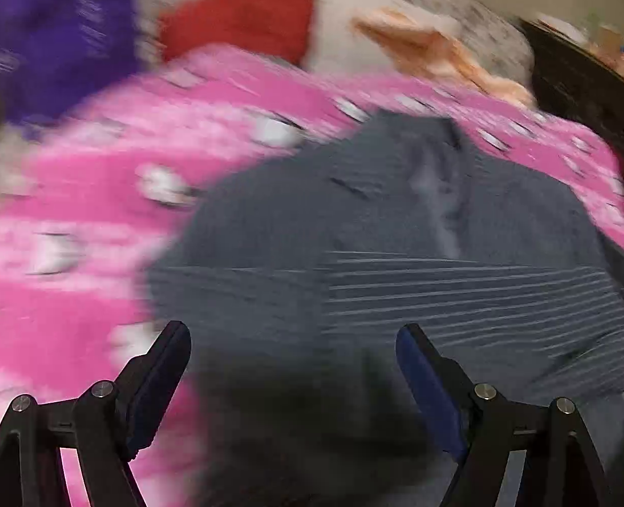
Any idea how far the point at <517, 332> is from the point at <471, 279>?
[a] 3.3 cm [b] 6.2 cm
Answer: b
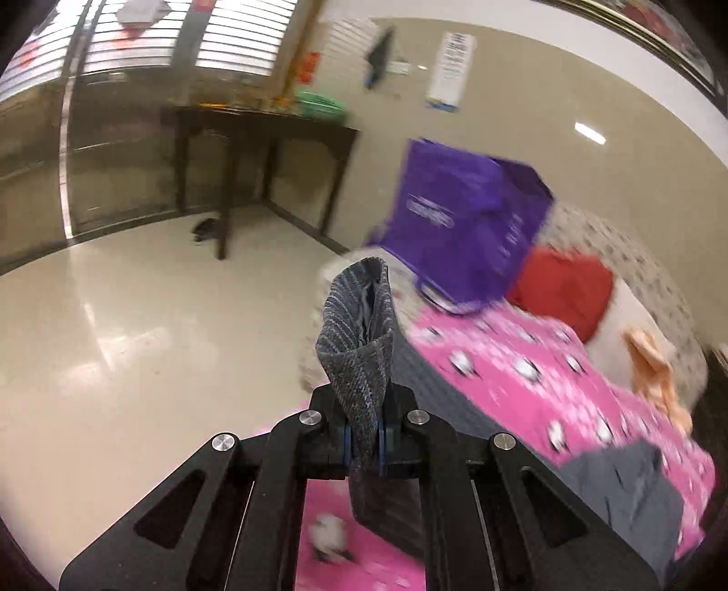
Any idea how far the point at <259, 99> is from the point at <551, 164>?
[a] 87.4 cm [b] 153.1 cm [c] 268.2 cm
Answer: b
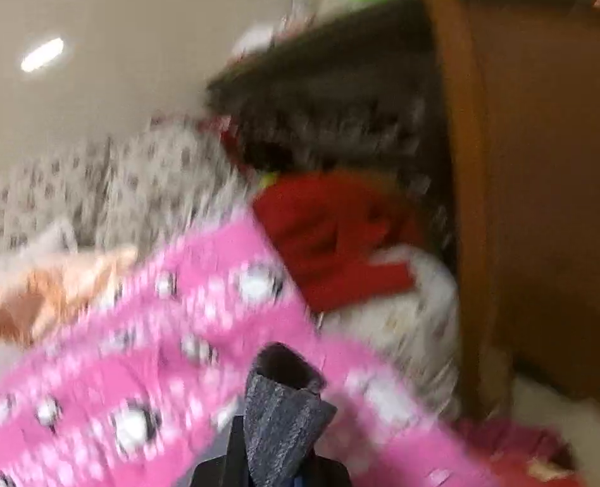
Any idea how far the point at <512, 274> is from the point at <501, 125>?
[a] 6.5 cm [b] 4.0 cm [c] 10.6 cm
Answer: c
